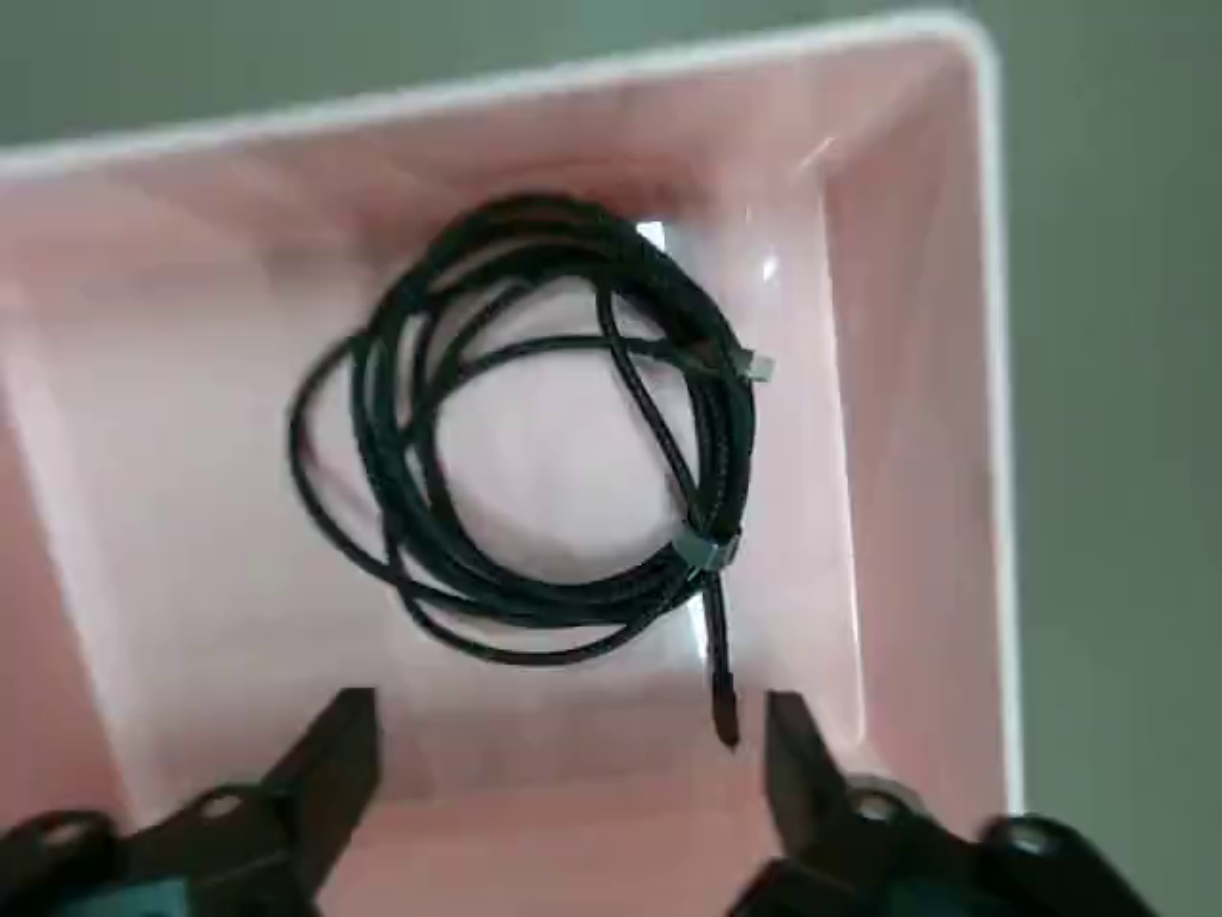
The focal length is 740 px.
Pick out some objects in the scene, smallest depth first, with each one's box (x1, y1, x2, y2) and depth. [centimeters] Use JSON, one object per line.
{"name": "coiled black cable", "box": [288, 195, 754, 747], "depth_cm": 25.9}
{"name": "pink plastic bin", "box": [0, 15, 1022, 917], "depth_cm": 28.4}

